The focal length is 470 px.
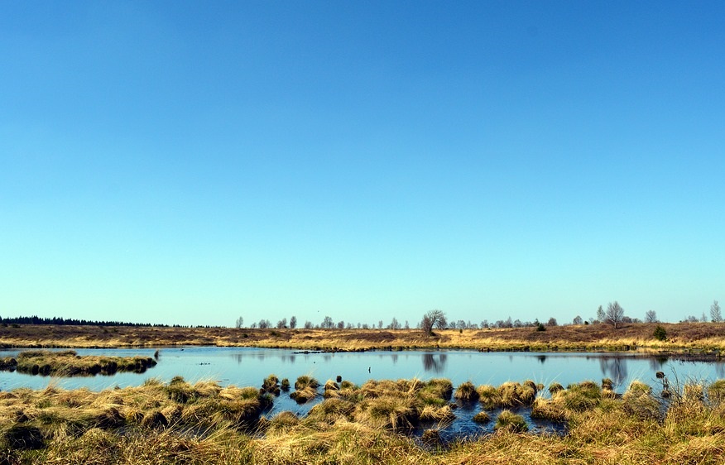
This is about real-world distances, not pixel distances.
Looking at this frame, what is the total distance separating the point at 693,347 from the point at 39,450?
65.9 m

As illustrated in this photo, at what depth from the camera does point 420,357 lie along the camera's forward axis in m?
54.8

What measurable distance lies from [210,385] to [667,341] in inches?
2533

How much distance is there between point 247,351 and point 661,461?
65.3 m

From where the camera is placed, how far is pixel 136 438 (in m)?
9.39

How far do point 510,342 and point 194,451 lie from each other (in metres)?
73.7

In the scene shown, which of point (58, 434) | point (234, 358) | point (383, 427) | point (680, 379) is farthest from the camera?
point (234, 358)

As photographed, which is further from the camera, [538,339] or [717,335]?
[538,339]

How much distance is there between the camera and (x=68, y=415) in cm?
1483

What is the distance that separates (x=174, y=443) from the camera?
9430mm

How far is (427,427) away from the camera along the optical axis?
17438 mm

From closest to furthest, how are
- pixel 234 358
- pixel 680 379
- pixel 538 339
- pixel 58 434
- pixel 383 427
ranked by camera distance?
1. pixel 58 434
2. pixel 383 427
3. pixel 680 379
4. pixel 234 358
5. pixel 538 339

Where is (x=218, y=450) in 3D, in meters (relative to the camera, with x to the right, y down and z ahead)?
(-2.95, 4.45, 9.66)

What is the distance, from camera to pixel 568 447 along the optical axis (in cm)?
1038

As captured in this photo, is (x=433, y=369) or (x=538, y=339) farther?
(x=538, y=339)

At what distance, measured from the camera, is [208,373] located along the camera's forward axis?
1405 inches

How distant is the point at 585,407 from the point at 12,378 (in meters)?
36.3

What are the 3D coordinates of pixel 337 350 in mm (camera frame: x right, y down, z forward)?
(-3668, 17139, 68750)

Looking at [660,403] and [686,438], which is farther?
[660,403]

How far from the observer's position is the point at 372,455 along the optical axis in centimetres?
1000

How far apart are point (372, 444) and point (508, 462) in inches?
129

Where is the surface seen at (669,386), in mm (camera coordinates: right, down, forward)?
(9459, 4762, 14594)

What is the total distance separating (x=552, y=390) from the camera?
24125mm
